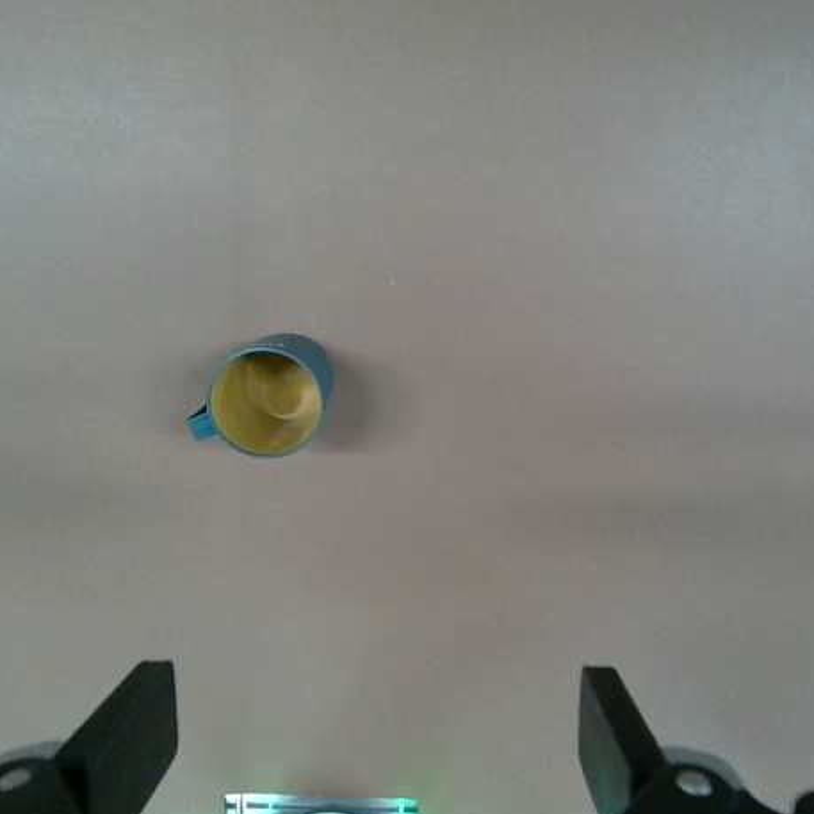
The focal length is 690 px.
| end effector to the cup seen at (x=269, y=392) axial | 43.0 centimeters |
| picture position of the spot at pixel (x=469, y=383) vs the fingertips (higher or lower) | higher |
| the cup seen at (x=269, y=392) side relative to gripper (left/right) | left |
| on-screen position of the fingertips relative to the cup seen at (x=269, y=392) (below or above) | below |
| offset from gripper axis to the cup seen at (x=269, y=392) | left: 12.1 centimeters; up: 4.2 centimeters |
